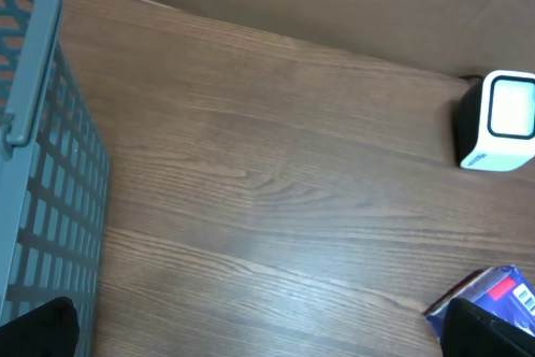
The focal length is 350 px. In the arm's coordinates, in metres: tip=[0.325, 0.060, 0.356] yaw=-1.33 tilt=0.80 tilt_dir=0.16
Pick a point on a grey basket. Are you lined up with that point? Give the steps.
Grey basket: pixel (10, 160)
Where the gripper would land if lowered vertically: (227, 316)
Offset right in the picture ≈ -0.138 m
Offset up in the picture ≈ 0.087 m
Picture right, in the arm's axes = (cos(yaw), sin(yaw)) = (cos(-1.33), sin(-1.33)) = (0.238, -0.971)
Picture up, in the arm's axes = (-sin(yaw), cos(yaw)) = (0.971, 0.238)
Move = offset right × picture right + offset up × picture up = -0.138 × (0.238, -0.971) + 0.087 × (0.971, 0.238) = (0.052, 0.155) m
New position = tip + move = (0.325, 0.060) + (0.052, 0.155) = (0.377, 0.215) m
Length of the move = √(0.052² + 0.155²) = 0.163 m
Lined up (within 0.02 m)? 0.163 ≥ 0.02, so no
